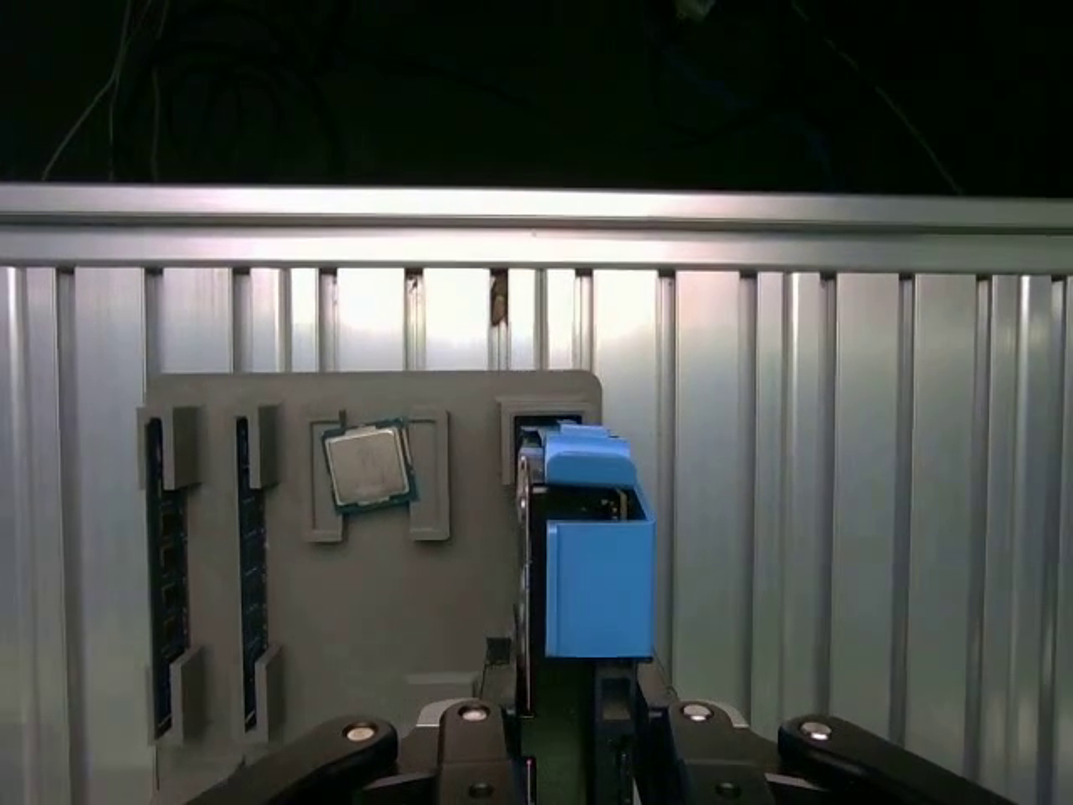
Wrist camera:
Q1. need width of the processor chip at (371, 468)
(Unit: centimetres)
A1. about 3.5 centimetres

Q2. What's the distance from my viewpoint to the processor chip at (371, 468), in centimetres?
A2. about 29.2 centimetres

